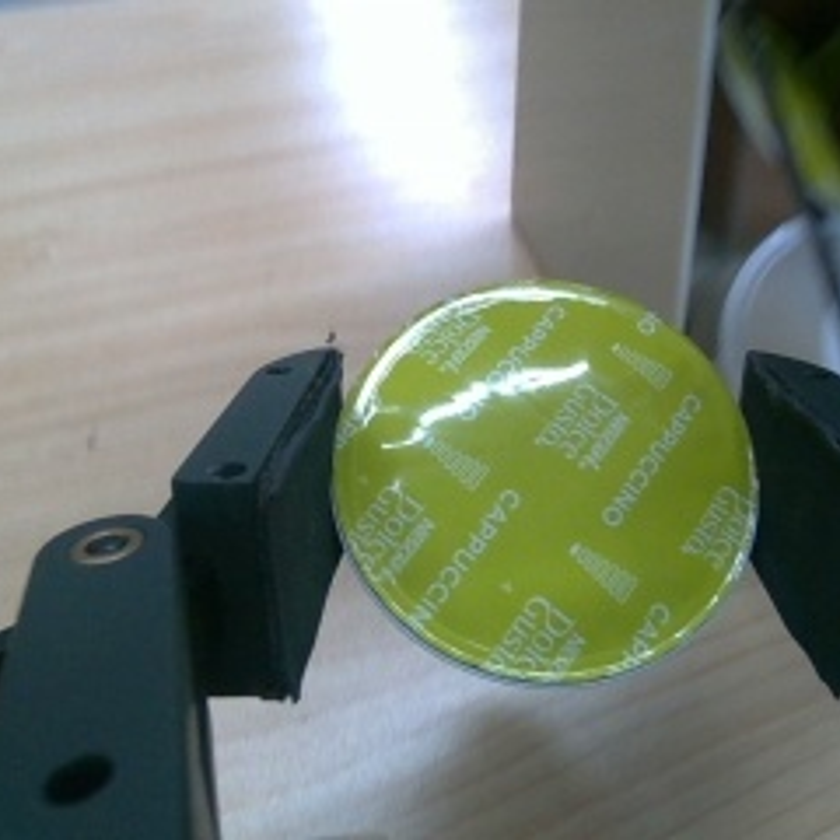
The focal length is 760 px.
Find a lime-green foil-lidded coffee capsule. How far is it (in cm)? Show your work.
Location: (547, 474)
Edge pixels: (334, 483), (754, 483)
Size in the image = 754 - 334 = 420 px
Real size ≈ 4.7 cm
Distance from the camera = focal length × real size / size in the image = 760 × 4.7 / 420 = 8.5 cm
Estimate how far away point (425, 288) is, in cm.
25.5
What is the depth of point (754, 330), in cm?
15.9
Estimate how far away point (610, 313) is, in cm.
9.0
